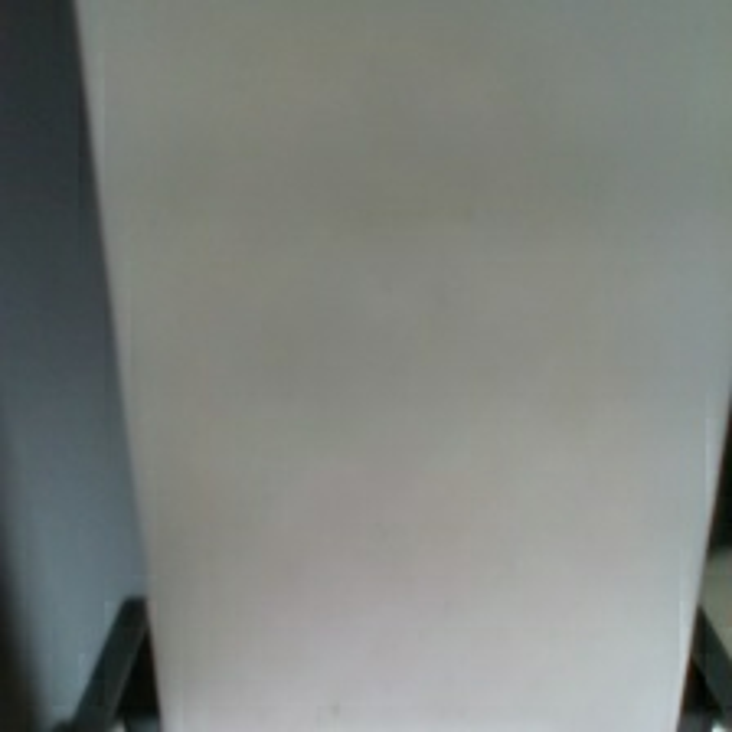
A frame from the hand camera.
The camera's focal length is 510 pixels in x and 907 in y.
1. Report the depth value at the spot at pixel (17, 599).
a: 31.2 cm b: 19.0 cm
b
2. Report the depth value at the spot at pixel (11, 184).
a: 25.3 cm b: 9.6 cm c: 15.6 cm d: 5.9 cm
c
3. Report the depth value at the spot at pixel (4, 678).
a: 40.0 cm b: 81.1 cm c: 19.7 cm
c
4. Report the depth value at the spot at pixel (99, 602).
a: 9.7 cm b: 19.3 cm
b
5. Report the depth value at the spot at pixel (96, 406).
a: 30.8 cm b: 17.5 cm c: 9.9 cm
b
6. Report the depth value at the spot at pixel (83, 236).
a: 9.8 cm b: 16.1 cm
b
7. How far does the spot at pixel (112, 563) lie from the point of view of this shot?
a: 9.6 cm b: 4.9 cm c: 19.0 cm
c
